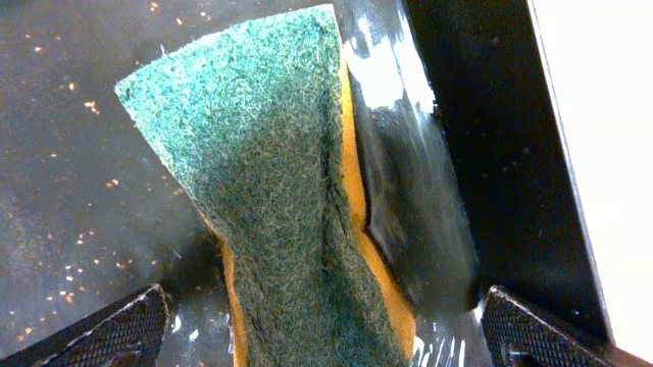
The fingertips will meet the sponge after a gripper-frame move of 2 centimetres left, 5 centimetres up and 1 centimetre forward.
